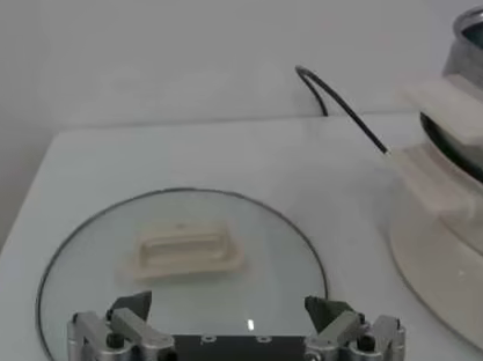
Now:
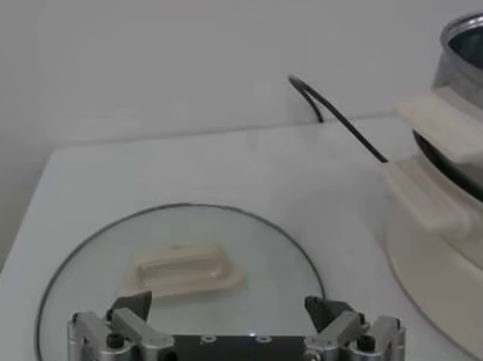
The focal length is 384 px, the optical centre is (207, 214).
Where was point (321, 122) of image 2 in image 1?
[325, 115]
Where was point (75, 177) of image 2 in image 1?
[79, 159]
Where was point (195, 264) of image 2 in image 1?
[199, 244]
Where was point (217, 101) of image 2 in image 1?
[223, 89]
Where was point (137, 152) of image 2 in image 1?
[141, 137]
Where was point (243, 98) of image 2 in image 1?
[250, 88]
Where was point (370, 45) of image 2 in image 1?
[377, 40]
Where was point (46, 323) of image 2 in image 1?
[48, 298]
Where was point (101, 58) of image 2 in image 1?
[109, 40]
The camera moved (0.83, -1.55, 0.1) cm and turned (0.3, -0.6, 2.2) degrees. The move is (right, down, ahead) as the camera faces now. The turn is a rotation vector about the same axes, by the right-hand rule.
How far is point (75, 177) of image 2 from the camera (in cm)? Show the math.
In image 1: (79, 159)
Lens distortion: small
Corrected for the turn = (79, 159) rotated by (-0.3, 0.6, -2.2) degrees = (82, 166)
Parallax in y = 166 − 177 = -11 px
Pixels from centre = 166 − 214 = -48 px
Depth = (focal length × move down − pixels from centre × move ahead) ÷ parallax = (384 × (-1.55) − (-48) × 0.1) ÷ (-11) = (-595.2 − (-4.8)) ÷ (-11) = -590.4 ÷ (-11) = 53.7 cm
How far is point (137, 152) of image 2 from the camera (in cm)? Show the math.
In image 1: (141, 137)
Lens distortion: small
Corrected for the turn = (141, 137) rotated by (-0.3, 0.6, -2.2) degrees = (142, 142)
Parallax in y = 142 − 152 = -10 px
Pixels from centre = 142 − 214 = -72 px
Depth = (focal length × move down − pixels from centre × move ahead) ÷ parallax = (384 × (-1.55) − (-72) × 0.1) ÷ (-10) = (-595.2 − (-7.2)) ÷ (-10) = -588 ÷ (-10) = 58.8 cm
